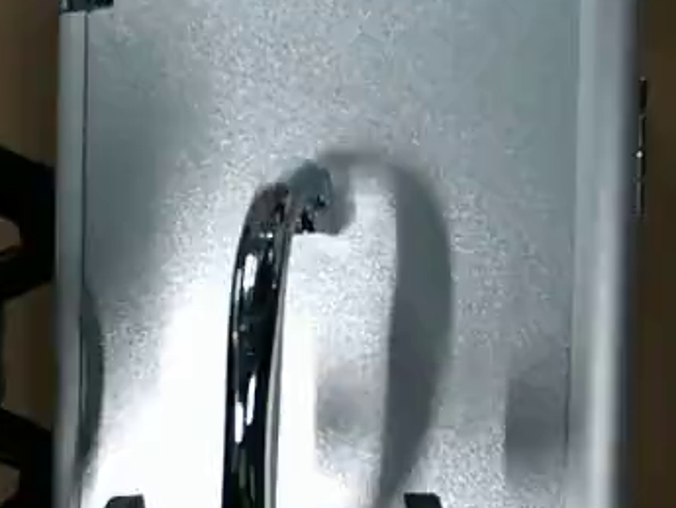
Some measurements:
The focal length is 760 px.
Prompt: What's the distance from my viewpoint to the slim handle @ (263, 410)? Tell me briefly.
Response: 0.148 metres.

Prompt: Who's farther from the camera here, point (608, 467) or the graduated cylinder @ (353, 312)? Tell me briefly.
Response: I don't see any graduated cylinder in this image.

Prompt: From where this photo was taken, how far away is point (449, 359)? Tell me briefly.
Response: 0.184 metres.

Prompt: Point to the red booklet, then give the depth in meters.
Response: I don't see any red booklet in this image.

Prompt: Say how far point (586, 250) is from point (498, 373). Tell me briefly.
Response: 0.035 metres or so.

